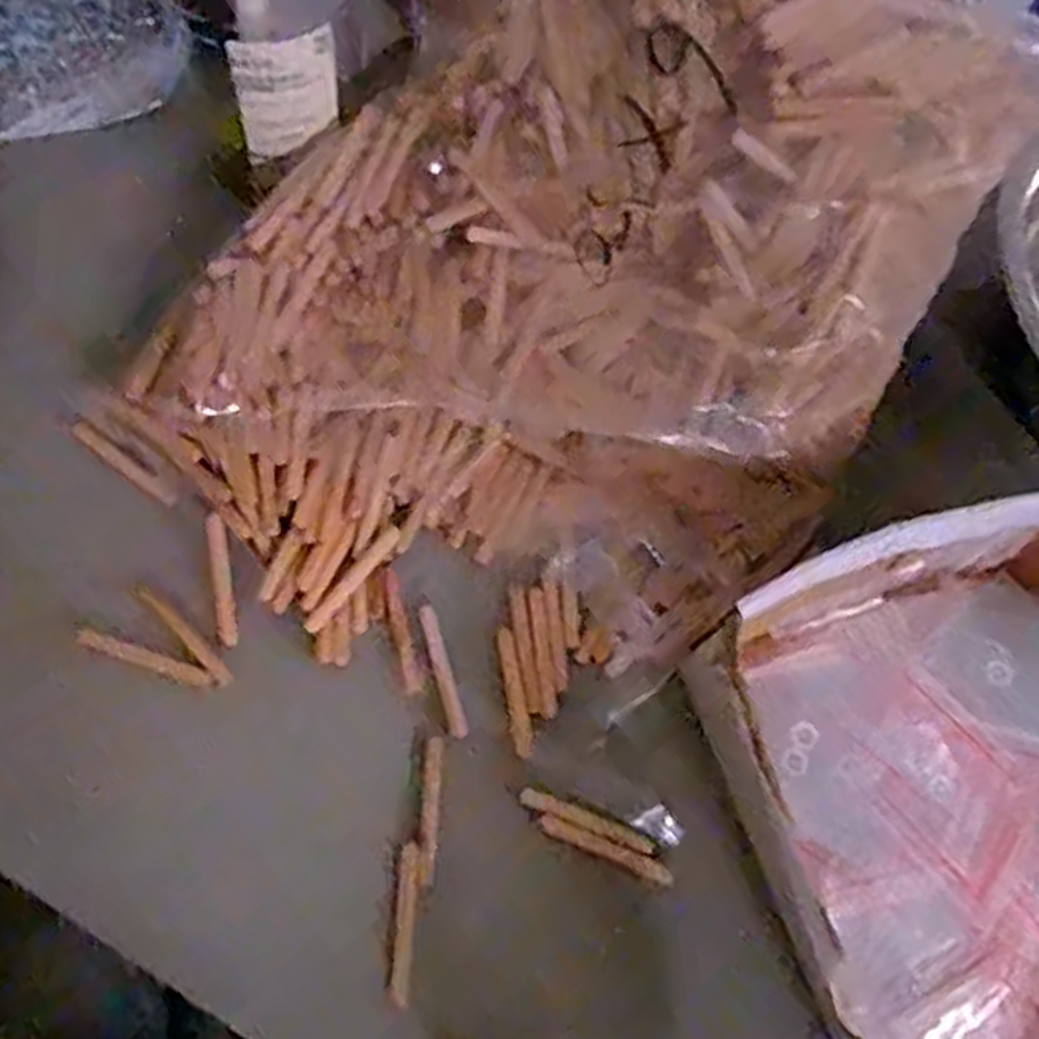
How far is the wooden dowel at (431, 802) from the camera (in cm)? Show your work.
Opposite edges: (434, 735), (424, 888)
Physical size ≈ 5.3 cm
Size in pixels = √((434 - 424)² + (888 - 735)²) = 153 px
Focal length ≈ 990 px
Distance from the camera = focal length × physical size / size in pixels = 990 × 5.3 / 153 = 34.3 cm
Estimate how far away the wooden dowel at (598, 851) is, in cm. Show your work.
Opposite edges: (537, 821), (673, 881)
Physical size ≈ 5.1 cm
Size in pixels = √((673 - 537)² + (881 - 821)²) = 149 px
Distance from the camera = focal length × physical size / size in pixels = 990 × 5.1 / 149 = 33.9 cm
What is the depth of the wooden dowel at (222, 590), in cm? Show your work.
Opposite edges: (214, 512), (229, 650)
Physical size ≈ 5.1 cm
Size in pixels = √((229 - 214)² + (650 - 512)²) = 139 px
Distance from the camera = focal length × physical size / size in pixels = 990 × 5.1 / 139 = 36.3 cm
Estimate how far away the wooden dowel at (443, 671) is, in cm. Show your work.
Opposite edges: (423, 604), (461, 739)
Physical size ≈ 5.1 cm
Size in pixels = √((461 - 423)² + (739 - 604)²) = 140 px
Distance from the camera = focal length × physical size / size in pixels = 990 × 5.1 / 140 = 36.1 cm
